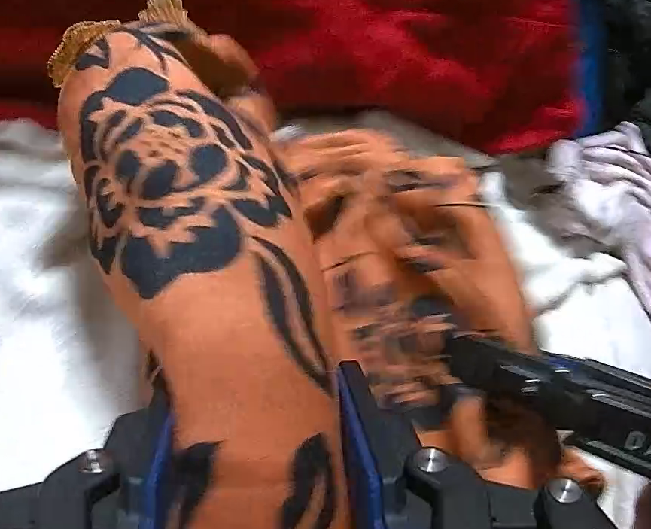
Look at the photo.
I'm checking: the surface at (611, 247) further than 0.3 m from the camera? (Y/N)

Y

Measure how far the surface at (68, 509) and the surface at (131, 202) are from each other. In m, please. Reply in plain English.

Measured in 3D, the distance from the surface at (68, 509) to the surface at (131, 202) is 0.079 m.

Would you say the surface at (370, 528) lies more than 0.14 m from where the camera is? (Y/N)

N

